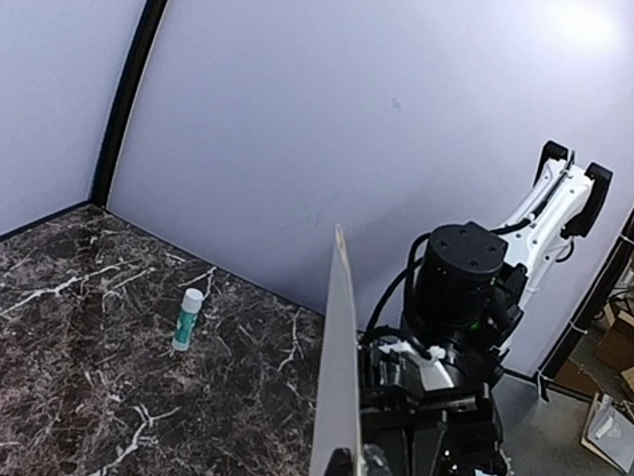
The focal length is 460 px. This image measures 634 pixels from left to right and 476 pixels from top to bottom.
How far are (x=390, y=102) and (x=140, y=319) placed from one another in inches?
21.19

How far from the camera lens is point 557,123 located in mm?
713

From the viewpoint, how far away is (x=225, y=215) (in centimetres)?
88.8

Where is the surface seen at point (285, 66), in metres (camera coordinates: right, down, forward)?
(-0.059, -0.307, 0.781)

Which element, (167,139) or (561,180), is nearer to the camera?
(561,180)

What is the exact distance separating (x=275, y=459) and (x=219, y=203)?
0.53 meters

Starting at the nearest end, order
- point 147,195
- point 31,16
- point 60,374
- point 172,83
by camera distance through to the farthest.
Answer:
point 60,374 < point 31,16 < point 172,83 < point 147,195

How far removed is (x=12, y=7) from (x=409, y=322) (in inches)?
24.64

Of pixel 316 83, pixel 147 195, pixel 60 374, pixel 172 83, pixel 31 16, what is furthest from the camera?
pixel 147 195

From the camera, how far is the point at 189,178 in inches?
34.70

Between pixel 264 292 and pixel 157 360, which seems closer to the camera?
pixel 157 360

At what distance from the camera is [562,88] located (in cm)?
69.2

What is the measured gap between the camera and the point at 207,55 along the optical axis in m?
0.80

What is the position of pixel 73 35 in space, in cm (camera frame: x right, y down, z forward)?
(-40.1, -32.3, 62.4)

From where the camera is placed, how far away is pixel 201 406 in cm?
51.5

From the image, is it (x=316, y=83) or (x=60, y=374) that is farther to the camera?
(x=316, y=83)

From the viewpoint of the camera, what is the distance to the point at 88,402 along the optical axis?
1.453 feet

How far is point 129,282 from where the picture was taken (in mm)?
679

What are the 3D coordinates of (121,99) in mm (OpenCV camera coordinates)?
(-396, -274, 837)

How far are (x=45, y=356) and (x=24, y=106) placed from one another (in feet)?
1.26

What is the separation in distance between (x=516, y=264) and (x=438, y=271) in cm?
14.0

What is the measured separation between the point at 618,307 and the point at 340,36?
3.83m

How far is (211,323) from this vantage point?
675mm
